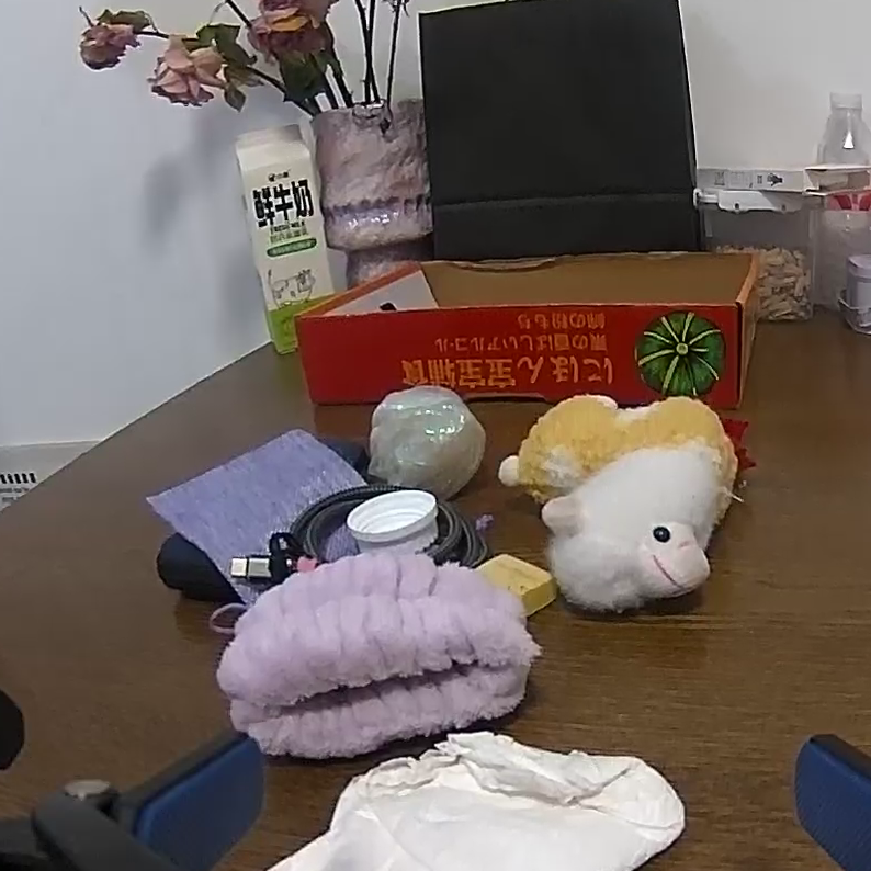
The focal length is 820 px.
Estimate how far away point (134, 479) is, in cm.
52.6
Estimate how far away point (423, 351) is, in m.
0.563
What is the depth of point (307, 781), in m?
0.255
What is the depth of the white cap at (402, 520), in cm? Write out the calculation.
Physical size ≈ 4.2 cm
Edges: (347, 524), (437, 519)
Size in pixels = √((437 − 347)² + (524 − 519)²) = 90 px
Depth = focal length × physical size / size in pixels = 820 × 4.2 / 90 = 38.3 cm
